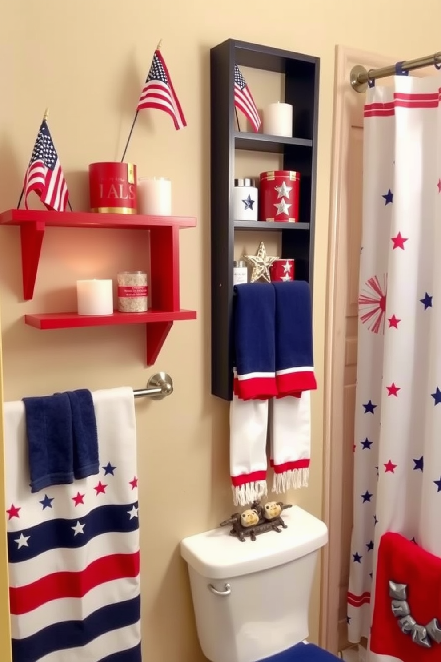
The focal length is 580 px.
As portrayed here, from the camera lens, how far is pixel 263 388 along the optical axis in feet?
4.84

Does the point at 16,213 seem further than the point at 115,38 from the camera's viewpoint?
No

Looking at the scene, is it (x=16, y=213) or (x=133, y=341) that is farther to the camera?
(x=133, y=341)

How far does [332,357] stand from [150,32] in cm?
100

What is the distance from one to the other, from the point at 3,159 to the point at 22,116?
0.10 meters

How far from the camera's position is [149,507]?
1.49m

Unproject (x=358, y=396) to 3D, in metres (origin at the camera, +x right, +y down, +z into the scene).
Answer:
(0.42, 0.20, 1.79)

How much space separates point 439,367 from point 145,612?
1011 millimetres

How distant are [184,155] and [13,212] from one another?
1.62 feet

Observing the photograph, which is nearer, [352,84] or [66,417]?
[66,417]

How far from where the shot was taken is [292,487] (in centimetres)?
166

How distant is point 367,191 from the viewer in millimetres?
1690

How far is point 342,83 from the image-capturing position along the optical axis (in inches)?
65.6

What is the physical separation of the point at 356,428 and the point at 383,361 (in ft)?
0.79

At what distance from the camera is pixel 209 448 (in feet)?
5.18

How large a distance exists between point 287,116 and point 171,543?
45.5 inches

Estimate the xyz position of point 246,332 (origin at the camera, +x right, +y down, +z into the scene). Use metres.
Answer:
(0.06, 0.00, 1.45)

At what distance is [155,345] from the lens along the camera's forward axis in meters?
1.40

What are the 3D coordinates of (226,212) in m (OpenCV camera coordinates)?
(0.02, -0.29, 1.42)

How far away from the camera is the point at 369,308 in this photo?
175 centimetres

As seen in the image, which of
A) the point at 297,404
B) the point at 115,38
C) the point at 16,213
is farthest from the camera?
the point at 297,404

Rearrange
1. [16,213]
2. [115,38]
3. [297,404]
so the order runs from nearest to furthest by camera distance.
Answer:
[16,213] < [115,38] < [297,404]

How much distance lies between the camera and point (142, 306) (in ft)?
4.31
